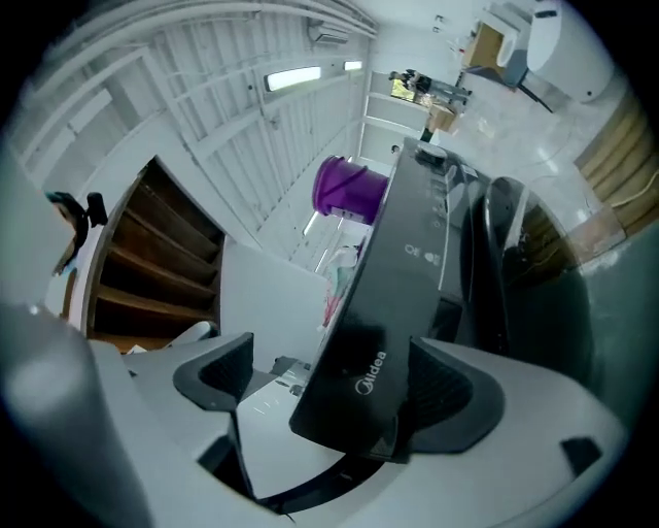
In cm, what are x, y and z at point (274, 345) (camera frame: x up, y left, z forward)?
(-85.3, 57.3, 151.1)

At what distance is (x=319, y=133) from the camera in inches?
101.35

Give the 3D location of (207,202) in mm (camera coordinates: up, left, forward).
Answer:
(589, 1122, 1179)

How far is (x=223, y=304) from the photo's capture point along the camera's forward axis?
1598 millimetres

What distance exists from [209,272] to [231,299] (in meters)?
0.444

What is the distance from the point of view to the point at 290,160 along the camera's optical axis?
2.234 metres

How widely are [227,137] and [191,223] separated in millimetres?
920

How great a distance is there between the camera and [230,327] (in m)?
1.510

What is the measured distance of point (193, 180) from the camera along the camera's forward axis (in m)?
0.966

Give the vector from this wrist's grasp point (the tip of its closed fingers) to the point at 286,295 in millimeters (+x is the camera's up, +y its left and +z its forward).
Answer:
(-280, 460, 1605)

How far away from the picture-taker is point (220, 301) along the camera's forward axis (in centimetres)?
159.7

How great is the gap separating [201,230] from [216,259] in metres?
0.371

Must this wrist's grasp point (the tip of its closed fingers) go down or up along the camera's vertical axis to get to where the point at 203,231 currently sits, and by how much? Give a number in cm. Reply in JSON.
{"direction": "up", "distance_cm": 40.0}

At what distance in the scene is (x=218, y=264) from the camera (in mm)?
1447

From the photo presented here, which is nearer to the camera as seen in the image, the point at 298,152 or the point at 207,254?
the point at 207,254

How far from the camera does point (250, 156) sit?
4.975ft

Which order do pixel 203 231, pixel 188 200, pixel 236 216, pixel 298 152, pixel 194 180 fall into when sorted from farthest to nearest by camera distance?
1. pixel 298 152
2. pixel 236 216
3. pixel 203 231
4. pixel 188 200
5. pixel 194 180

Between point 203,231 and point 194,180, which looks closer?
point 194,180

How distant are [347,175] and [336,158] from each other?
62 millimetres

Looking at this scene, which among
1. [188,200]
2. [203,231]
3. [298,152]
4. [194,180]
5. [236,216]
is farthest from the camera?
[298,152]

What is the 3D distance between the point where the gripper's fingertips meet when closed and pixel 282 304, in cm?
169.0

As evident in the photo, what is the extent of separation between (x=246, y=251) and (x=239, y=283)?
1.470ft

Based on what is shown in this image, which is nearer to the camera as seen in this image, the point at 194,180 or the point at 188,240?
the point at 194,180

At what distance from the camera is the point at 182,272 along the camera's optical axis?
1060mm

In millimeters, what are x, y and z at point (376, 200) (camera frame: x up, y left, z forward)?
(140, -103, 312)

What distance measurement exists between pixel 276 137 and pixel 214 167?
1.129 metres
